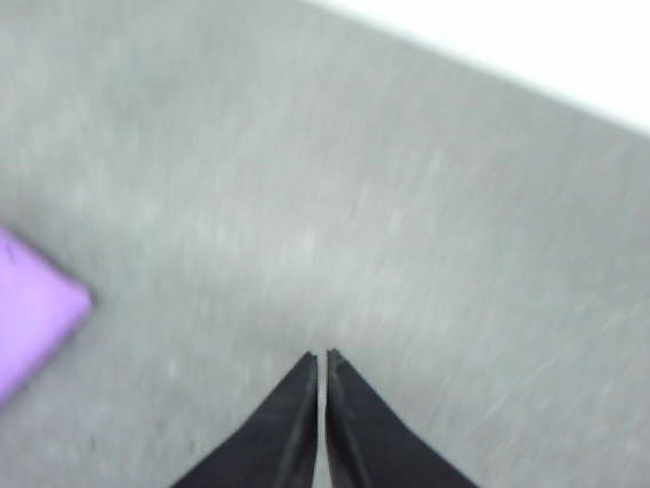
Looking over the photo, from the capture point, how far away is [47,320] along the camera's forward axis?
33.9 cm

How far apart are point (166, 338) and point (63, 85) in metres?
0.283

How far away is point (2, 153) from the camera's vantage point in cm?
44.4

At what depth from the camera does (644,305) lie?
1.567ft

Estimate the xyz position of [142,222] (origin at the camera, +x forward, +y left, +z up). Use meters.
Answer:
(0.431, 0.152, 0.018)

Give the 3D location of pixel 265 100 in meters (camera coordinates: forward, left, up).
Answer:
(0.538, 0.062, 0.148)

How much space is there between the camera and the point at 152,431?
0.346 metres

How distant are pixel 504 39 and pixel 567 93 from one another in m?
0.102

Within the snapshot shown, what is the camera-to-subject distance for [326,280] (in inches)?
17.06

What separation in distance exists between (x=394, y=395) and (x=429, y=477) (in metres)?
0.328

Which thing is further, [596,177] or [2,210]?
[596,177]

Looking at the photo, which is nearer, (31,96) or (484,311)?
(484,311)

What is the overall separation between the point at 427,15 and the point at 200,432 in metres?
0.528

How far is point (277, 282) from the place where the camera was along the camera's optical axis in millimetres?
424

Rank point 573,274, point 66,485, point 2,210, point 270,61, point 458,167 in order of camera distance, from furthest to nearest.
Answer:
point 270,61, point 458,167, point 573,274, point 2,210, point 66,485

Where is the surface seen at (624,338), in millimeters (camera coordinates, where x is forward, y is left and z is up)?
(453, -258, -82)

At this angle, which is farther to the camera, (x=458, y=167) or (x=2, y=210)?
(x=458, y=167)

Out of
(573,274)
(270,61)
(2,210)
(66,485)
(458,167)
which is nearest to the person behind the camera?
(66,485)

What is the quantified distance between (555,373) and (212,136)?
36.7 cm

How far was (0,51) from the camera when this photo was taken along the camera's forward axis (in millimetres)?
508

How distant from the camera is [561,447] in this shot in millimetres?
390

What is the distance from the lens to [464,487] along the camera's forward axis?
0.234 ft

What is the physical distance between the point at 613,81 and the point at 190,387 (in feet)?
1.855
